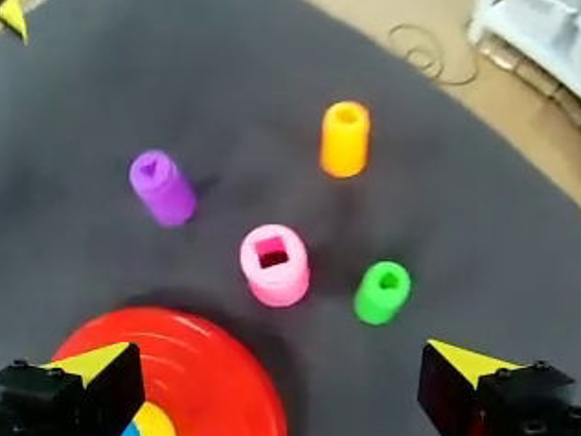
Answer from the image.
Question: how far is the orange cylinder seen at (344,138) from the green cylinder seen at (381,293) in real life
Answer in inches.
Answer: About 4.2 in.

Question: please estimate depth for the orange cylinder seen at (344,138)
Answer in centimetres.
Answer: About 25.8 cm from the camera.

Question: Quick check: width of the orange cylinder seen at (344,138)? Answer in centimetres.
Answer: Somewhere near 3.3 cm.

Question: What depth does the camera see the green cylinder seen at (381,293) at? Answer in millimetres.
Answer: It's roughly 208 mm from the lens.

